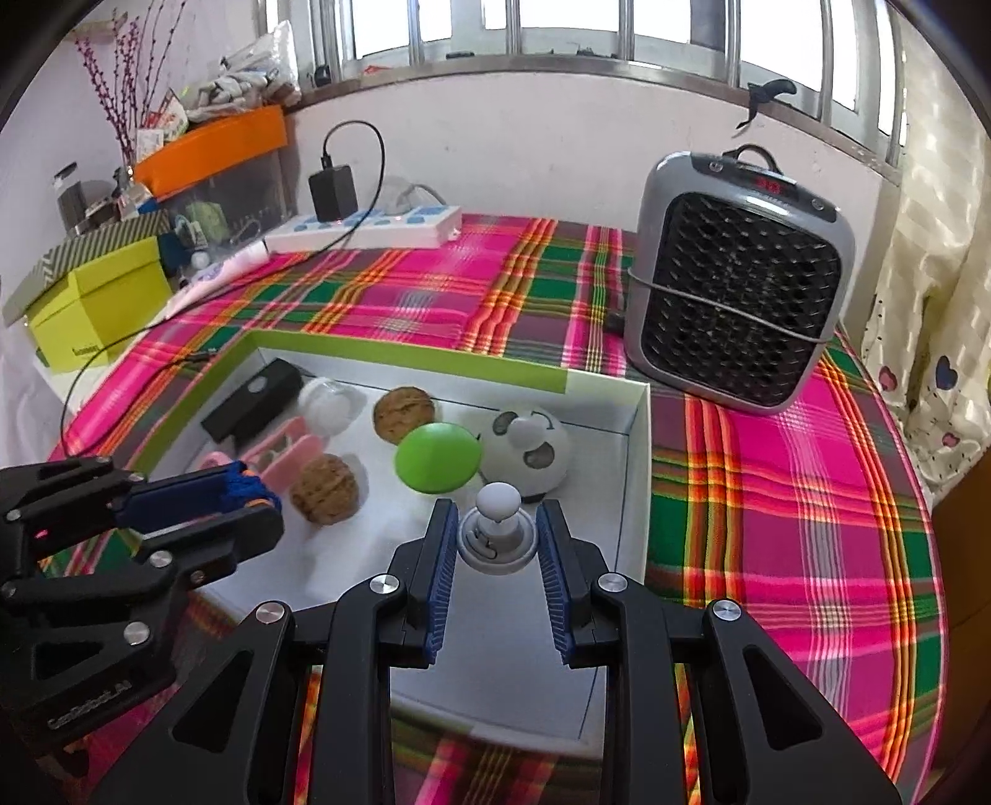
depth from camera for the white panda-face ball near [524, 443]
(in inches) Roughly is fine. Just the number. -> 6
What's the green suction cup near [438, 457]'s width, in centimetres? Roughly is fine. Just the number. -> 3
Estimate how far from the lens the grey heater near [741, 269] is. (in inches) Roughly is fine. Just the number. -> 6
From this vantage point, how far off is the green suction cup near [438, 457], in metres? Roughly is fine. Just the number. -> 0.14
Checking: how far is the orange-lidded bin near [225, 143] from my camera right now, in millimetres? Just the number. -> 317
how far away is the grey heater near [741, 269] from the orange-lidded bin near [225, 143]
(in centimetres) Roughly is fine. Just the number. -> 59
